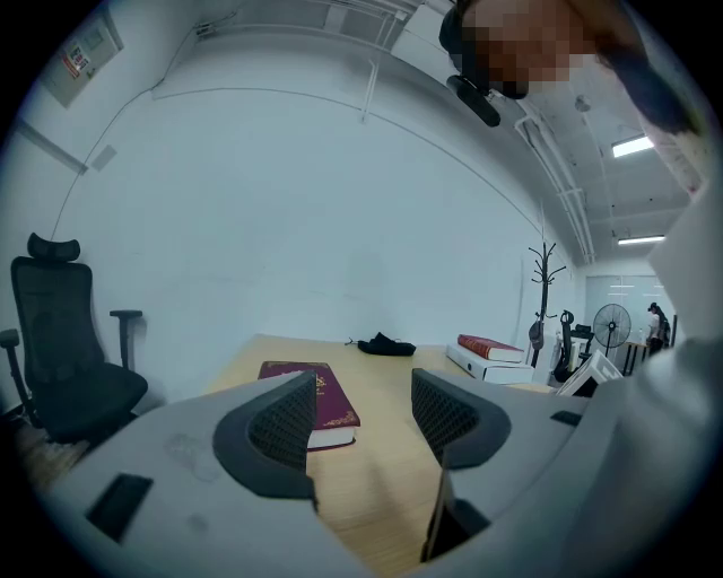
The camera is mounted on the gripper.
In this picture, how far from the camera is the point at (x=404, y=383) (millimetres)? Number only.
438
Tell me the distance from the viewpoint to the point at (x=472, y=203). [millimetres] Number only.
1051
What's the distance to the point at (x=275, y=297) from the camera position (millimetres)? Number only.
657
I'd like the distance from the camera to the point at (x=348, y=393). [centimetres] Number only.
35.5
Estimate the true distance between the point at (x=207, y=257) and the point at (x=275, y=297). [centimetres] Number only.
34.2
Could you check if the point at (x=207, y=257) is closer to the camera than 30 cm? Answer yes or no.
no
